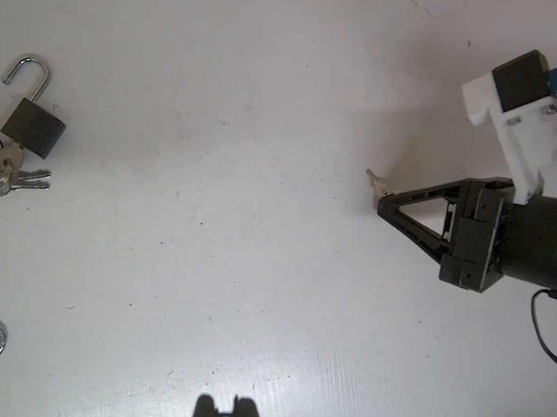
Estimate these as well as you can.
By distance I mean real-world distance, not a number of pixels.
distance point <8, 128> to point <365, 28>: 12.9 in.
depth at point <536, 3>: 18.7 in.
range to point <365, 28>: 14.5 in.
depth at point <89, 276>: 9.6 in.
depth at point <8, 128>: 8.7 in.
depth of point <461, 363>: 15.2 in.
